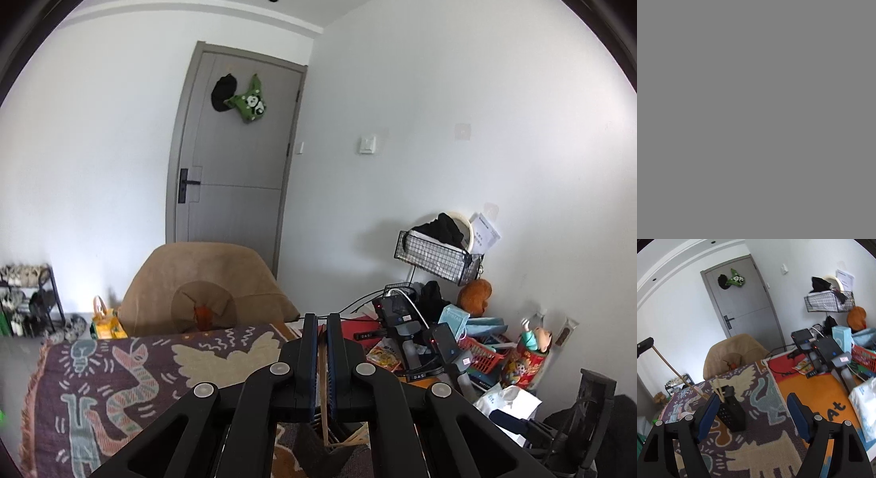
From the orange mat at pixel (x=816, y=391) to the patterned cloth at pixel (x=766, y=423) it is 18.6 cm.
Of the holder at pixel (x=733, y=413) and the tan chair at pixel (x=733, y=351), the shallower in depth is the holder.
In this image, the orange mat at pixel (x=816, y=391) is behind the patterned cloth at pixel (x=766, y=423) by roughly 4.2 cm.
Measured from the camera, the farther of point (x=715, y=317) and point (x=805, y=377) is point (x=715, y=317).
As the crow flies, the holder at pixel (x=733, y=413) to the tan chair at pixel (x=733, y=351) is 61.9 cm.
